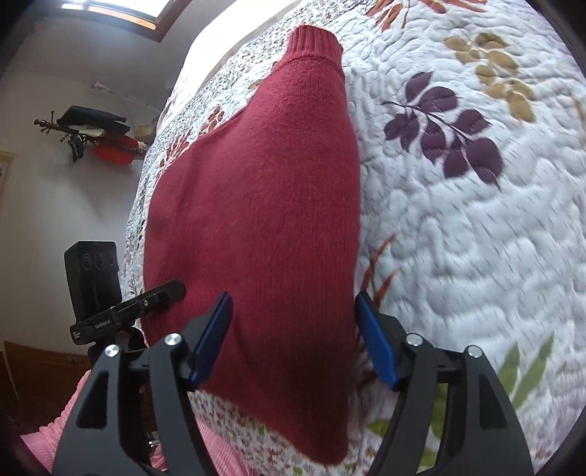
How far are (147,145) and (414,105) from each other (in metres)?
2.428

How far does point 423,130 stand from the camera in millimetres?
114

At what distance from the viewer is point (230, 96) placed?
0.354 meters

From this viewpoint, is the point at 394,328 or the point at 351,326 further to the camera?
the point at 351,326

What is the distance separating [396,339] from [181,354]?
0.083m

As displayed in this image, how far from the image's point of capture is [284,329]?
0.106 meters

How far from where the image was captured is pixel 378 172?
0.130 metres

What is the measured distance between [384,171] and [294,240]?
7.3 cm

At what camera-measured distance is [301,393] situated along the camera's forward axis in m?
0.103

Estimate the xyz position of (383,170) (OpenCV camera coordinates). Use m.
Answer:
(0.056, -0.045, 0.128)

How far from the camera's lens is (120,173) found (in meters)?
1.702

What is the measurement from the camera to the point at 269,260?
11.3 cm

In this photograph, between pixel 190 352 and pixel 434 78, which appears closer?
pixel 190 352

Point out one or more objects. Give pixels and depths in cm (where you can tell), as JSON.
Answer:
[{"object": "dark red knit sweater", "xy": [264, 205]}, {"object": "ribbed cuff", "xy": [315, 44]}, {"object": "floral quilt", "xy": [476, 256], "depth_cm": 8.0}]

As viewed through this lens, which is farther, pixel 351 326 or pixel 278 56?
pixel 278 56

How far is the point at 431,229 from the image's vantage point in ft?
0.336

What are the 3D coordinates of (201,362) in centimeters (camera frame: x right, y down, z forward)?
(-3.5, 4.6, 7.2)

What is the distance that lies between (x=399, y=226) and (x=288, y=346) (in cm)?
8.7
